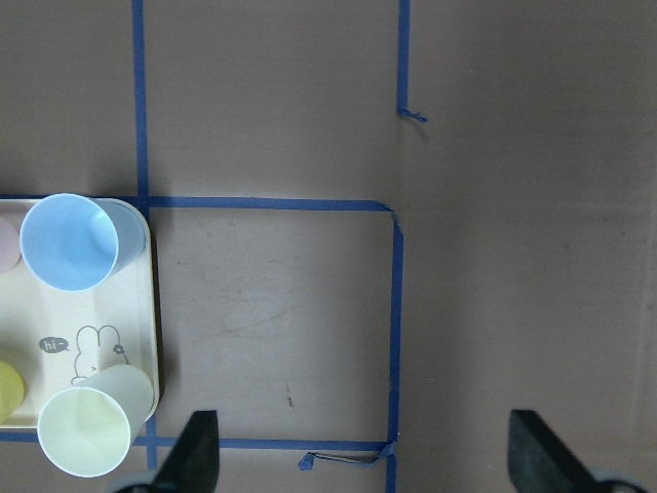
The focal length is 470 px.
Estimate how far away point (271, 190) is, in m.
0.438
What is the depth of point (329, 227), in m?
0.442
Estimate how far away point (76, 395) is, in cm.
41.6
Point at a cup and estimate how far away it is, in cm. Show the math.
Pixel: (89, 423)
Endpoints: (80, 382), (120, 462)
Span in pixels = √((120 − 80)² + (462 − 382)²) = 89 px
Actual span ≈ 7.6 cm
Depth = focal length × actual span / span in pixels = 470 × 7.6 / 89 = 40.1 cm
